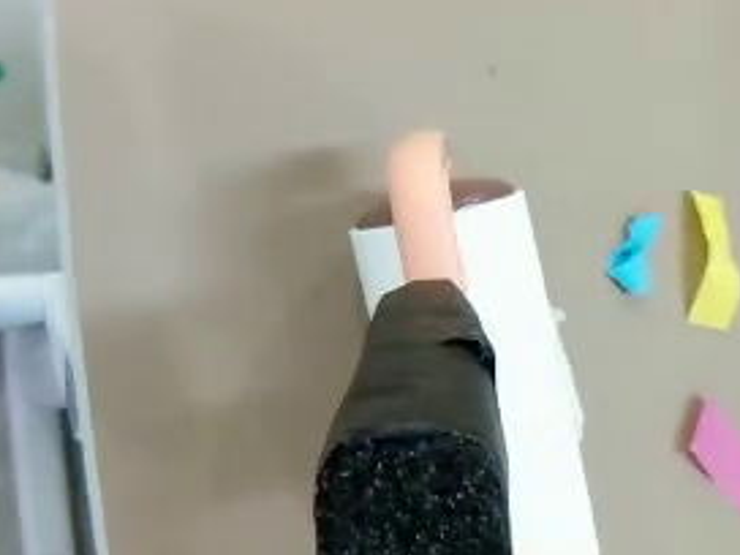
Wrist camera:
What's the z-distance of point 629,531 from the camera? [cm] No need to be exact.

31 centimetres.

What's the z-distance of point 662,61 from the camera? [cm] No need to be exact.

33 centimetres.

What's the z-distance of point 23,428 from the camera? [cm] No need to be exact.

97 centimetres.

What's the z-distance of point 23,553 from the camera? [cm] No need to be exact.

98 centimetres.

What's the z-distance of point 488,161 from the camera? [cm] No need to be exact.

29 centimetres.

